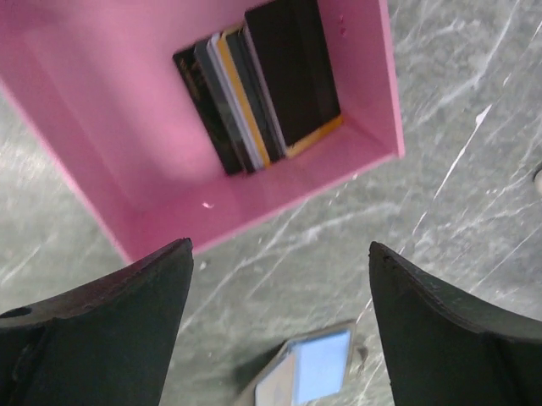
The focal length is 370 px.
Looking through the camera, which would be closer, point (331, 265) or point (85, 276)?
point (85, 276)

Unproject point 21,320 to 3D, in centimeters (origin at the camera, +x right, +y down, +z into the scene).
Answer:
(-4.8, 2.3, 7.3)

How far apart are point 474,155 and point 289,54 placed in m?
0.226

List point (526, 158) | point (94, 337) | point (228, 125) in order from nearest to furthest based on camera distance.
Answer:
point (94, 337) → point (228, 125) → point (526, 158)

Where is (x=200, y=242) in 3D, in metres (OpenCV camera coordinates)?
(-0.037, 0.021, 0.199)

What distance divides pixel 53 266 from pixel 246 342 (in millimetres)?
181

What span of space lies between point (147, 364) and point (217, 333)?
0.777 ft

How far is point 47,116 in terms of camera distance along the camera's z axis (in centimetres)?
17.2

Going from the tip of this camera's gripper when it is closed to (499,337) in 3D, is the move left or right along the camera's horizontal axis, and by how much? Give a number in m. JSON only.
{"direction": "right", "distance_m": 0.031}

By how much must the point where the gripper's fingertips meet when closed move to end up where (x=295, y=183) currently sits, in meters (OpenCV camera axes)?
(0.011, -0.030, 0.072)

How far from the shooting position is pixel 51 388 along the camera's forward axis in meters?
0.067

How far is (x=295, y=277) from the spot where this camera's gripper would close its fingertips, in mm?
192

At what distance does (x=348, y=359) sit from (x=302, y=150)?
0.284 metres

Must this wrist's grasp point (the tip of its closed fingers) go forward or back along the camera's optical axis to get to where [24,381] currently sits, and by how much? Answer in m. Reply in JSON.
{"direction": "back", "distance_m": 0.089}

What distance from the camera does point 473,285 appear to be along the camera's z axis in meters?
0.444

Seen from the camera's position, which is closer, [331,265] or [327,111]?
[327,111]

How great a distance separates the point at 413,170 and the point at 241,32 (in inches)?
7.80

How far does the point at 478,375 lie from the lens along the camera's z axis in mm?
59

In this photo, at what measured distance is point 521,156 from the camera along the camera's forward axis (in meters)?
0.366

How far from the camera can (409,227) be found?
355mm

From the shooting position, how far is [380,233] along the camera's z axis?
1.137ft

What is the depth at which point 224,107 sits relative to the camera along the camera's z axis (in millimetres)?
226

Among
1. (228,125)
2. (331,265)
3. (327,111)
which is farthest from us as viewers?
(331,265)

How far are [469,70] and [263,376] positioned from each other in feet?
1.061

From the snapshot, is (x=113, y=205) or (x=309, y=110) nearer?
(x=113, y=205)

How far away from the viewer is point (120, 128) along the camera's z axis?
224 mm

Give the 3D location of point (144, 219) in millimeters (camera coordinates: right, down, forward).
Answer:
(-81, 11, 240)
